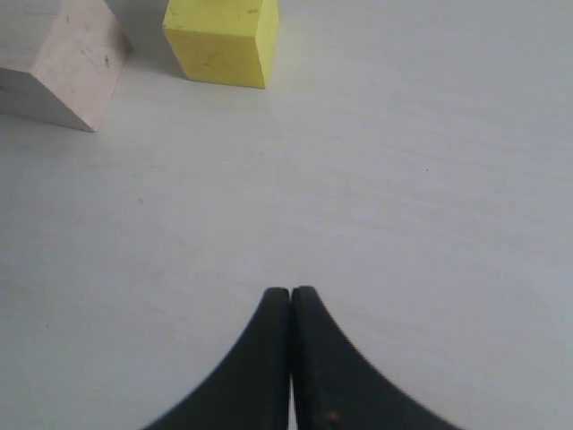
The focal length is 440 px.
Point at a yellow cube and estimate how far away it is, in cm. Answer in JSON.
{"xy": [221, 39], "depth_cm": 28.0}
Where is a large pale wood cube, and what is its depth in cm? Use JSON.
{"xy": [64, 48], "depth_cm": 27.1}
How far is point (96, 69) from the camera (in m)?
0.304
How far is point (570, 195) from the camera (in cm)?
28.9
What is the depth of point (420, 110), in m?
0.314
